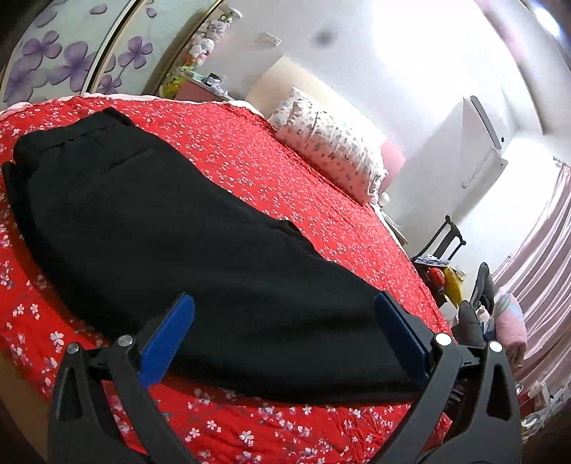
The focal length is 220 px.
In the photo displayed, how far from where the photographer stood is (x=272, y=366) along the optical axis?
0.135m

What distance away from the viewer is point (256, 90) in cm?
155.4

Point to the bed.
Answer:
(339, 214)

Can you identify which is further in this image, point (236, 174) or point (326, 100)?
point (326, 100)

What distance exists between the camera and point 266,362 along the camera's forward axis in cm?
13.5

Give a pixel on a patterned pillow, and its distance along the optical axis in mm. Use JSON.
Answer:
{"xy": [328, 143], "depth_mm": 1139}

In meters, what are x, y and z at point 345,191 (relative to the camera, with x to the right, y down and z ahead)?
(0.365, -0.247, 1.264)

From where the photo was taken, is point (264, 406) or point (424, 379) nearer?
point (424, 379)

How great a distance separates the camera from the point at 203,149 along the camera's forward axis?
1.406 ft

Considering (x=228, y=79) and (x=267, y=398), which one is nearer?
(x=267, y=398)

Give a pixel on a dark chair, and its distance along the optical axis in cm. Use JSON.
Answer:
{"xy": [446, 239], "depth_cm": 177.9}

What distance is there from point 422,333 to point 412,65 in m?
2.506

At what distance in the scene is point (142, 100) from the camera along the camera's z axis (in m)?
0.384

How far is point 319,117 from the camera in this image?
1.160 m

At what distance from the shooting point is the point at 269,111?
63.77 inches

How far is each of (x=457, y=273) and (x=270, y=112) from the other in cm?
210.6

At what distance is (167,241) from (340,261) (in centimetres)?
36.7

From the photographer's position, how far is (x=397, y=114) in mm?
1688

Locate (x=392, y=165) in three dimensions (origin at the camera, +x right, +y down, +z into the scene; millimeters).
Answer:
(1019, -638, 1837)

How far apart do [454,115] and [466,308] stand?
6.643ft
